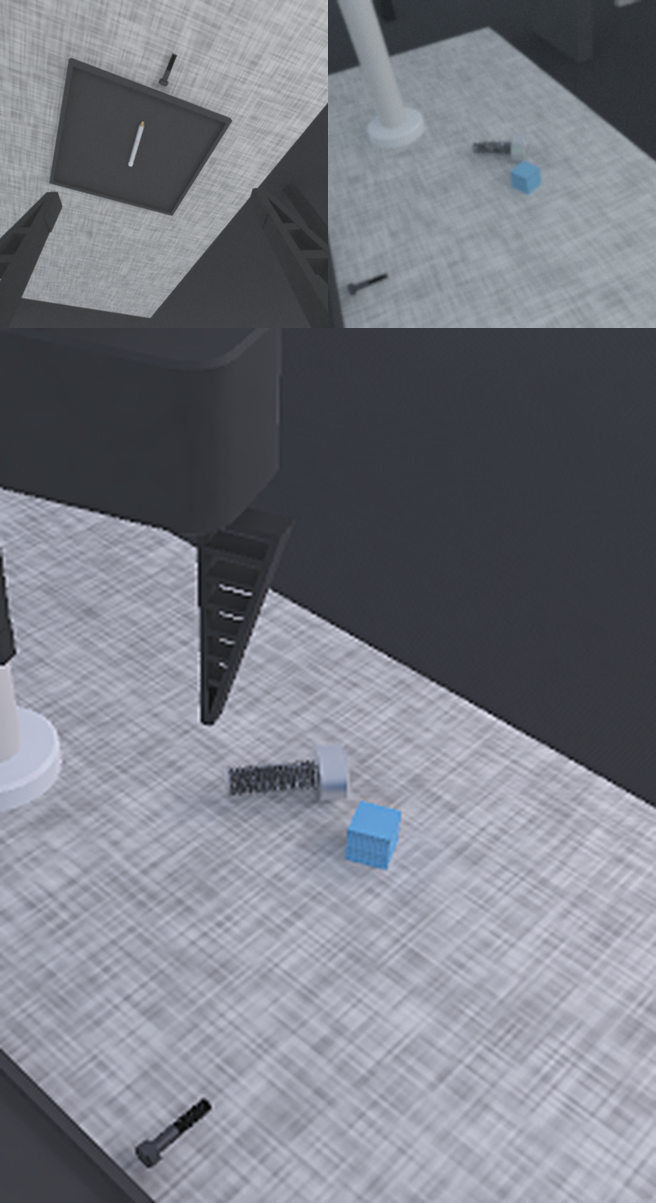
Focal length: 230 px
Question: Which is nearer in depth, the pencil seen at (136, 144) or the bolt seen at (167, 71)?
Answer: the bolt

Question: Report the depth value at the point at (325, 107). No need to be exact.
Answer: about 1152 mm

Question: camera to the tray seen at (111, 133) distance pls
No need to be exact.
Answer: about 387 mm

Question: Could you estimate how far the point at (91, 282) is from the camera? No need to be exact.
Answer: about 667 mm

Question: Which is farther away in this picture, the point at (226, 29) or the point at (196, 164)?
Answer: the point at (196, 164)

